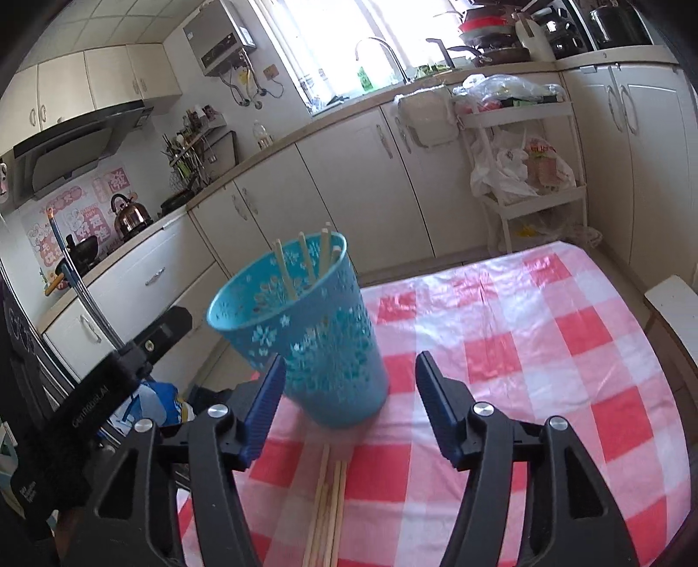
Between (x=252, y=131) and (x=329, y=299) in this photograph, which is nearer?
(x=329, y=299)

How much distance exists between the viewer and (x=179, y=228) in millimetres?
1178

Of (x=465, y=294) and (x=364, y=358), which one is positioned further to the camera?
(x=465, y=294)

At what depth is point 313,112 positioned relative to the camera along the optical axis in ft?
4.314

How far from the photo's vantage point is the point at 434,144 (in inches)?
29.22

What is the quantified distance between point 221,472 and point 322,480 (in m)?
0.197

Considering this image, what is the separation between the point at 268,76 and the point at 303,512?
6.114 feet

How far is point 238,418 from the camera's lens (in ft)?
0.238

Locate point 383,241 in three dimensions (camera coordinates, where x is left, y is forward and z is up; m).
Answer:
(-0.141, 1.138, 0.217)

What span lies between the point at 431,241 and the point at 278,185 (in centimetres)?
70.0

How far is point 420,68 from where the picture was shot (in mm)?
765

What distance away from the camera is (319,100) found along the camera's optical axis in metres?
1.305

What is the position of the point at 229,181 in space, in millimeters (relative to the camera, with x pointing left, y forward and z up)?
(574, 1102, 523)

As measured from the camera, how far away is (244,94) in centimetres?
124.8

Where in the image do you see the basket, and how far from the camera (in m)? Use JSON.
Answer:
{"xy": [323, 349], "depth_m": 0.183}

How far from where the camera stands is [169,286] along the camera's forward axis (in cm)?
108.8

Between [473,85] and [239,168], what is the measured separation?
39.44 inches

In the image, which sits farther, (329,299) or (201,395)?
(201,395)
